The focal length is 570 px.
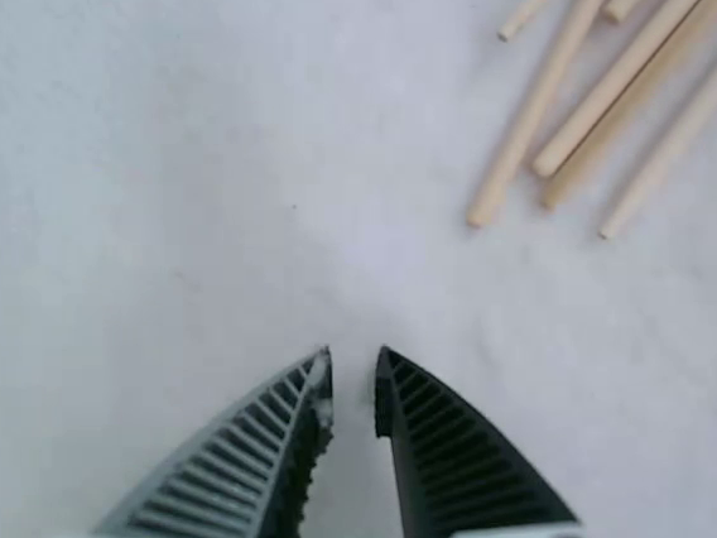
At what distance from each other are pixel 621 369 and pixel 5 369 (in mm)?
187

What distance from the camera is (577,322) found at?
0.498ft

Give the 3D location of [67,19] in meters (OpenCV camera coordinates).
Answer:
(-0.094, -0.080, 0.183)

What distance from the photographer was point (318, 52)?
0.166 meters

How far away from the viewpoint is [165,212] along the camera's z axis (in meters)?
0.176

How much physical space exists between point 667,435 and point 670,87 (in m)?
0.089

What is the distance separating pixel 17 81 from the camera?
18.7 centimetres

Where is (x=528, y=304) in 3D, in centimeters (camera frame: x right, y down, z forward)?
(4.5, 1.0, 15.4)

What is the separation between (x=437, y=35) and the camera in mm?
159

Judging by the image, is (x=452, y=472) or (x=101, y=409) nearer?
(x=452, y=472)

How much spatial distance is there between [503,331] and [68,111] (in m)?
0.151

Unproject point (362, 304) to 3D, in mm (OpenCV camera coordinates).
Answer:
(1, 10, 163)

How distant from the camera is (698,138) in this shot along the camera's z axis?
0.146m

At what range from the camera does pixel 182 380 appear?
6.89 inches

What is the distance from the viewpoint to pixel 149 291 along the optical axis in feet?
0.581

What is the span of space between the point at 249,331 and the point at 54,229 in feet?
0.241

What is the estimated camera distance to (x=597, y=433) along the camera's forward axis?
0.494ft

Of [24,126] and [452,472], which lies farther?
[24,126]

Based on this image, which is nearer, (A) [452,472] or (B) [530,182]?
(A) [452,472]

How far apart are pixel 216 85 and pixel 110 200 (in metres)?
0.049

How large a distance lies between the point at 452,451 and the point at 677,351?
7.9 centimetres
